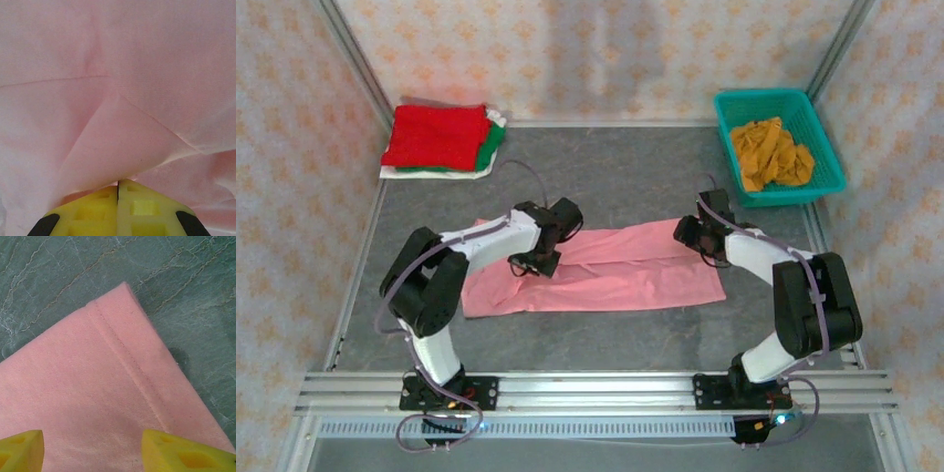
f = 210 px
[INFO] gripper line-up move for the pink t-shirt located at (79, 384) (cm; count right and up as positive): [-0.7, 1.0]
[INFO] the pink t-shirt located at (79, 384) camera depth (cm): 11.6
